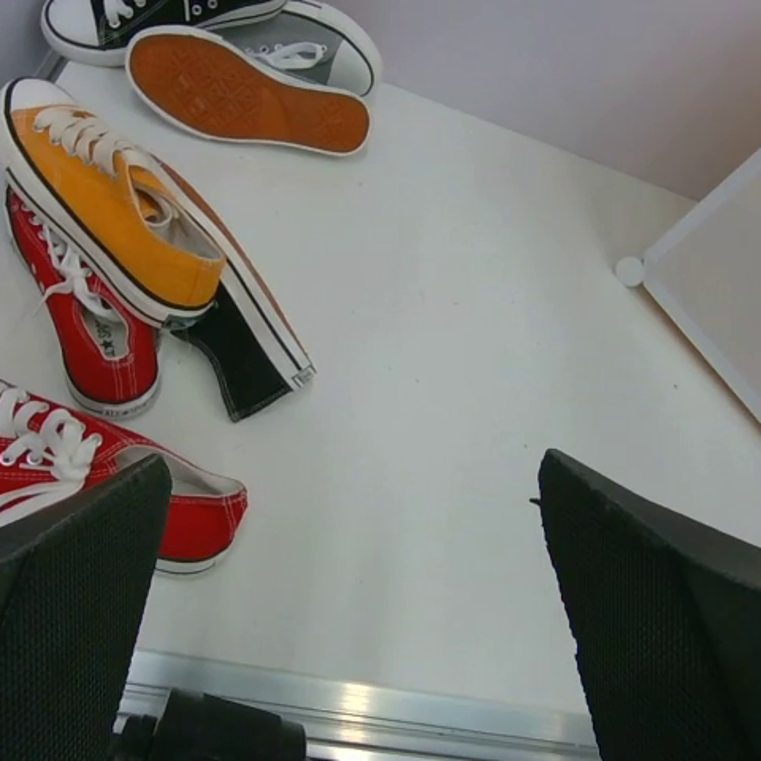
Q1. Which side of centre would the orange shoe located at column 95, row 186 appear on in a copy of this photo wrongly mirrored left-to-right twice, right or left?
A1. left

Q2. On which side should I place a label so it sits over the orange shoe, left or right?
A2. left

